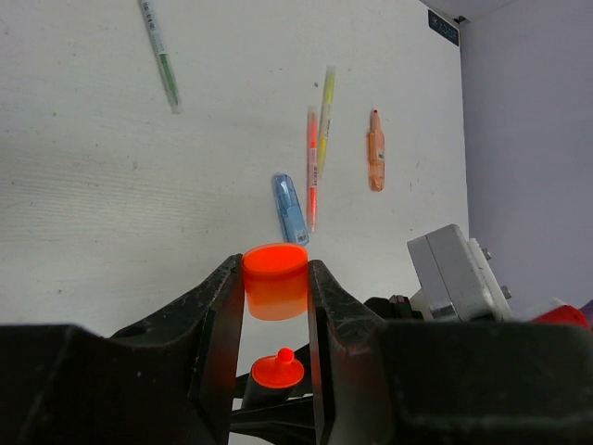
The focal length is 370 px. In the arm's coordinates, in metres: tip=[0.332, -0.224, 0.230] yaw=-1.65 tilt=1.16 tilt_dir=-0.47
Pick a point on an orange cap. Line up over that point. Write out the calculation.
Orange cap: pixel (275, 295)
Spot straight below the gripper: (276, 266)
Offset right in the picture ≈ -0.005 m
Offset up in the picture ≈ -0.011 m
Picture right, in the arm's axes = (cos(yaw), sin(yaw)) = (cos(-1.65), sin(-1.65)) = (-0.079, -0.997)
Picture up, in the arm's axes = (-sin(yaw), cos(yaw)) = (0.997, -0.079)
Move = offset right × picture right + offset up × picture up = -0.005 × (-0.079, -0.997) + (-0.011) × (0.997, -0.079) = (-0.011, 0.006) m
New position = tip + move = (0.332, -0.224) + (-0.011, 0.006) = (0.321, -0.218) m
Distance to move = √((-0.011)² + 0.006²) = 0.013 m
Already lined up (within 0.02 m)? 0.013 < 0.02, so yes
